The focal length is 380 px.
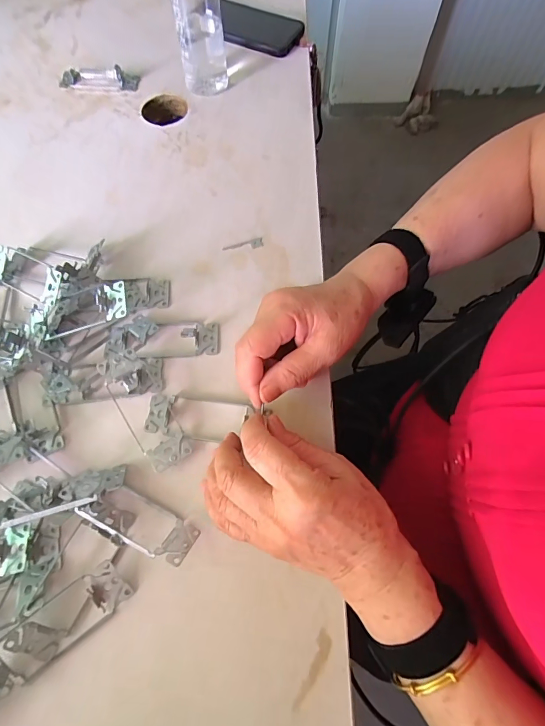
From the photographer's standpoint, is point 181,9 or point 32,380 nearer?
point 32,380

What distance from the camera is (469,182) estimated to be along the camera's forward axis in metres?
0.338

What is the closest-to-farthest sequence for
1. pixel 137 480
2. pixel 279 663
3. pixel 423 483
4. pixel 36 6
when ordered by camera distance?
pixel 279 663 < pixel 137 480 < pixel 423 483 < pixel 36 6

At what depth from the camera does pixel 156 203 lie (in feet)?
1.411

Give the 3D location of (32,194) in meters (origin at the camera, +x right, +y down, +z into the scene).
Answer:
(-0.272, -0.190, 0.434)

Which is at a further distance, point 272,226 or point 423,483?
point 272,226

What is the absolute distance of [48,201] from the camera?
17.00 inches

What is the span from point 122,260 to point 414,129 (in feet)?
4.916

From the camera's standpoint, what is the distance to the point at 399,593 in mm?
242

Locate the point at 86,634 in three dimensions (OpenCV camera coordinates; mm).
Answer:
(-132, 192, 272)

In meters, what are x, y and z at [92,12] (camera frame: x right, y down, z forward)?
(-0.274, -0.532, 0.582)

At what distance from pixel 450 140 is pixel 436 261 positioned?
144.8 centimetres

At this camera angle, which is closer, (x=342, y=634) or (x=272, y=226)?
(x=342, y=634)

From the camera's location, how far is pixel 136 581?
0.932 feet

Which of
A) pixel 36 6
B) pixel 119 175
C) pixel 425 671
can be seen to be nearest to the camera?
pixel 425 671

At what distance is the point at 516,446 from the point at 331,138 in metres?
1.557

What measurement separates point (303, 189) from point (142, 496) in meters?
0.356

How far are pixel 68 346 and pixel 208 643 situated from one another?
0.903 feet

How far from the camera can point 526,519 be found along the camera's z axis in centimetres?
19.8

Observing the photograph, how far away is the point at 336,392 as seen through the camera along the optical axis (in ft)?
1.425

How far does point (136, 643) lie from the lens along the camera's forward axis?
271mm

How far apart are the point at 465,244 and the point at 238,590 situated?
34.8cm

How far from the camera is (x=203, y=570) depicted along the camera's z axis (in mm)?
287
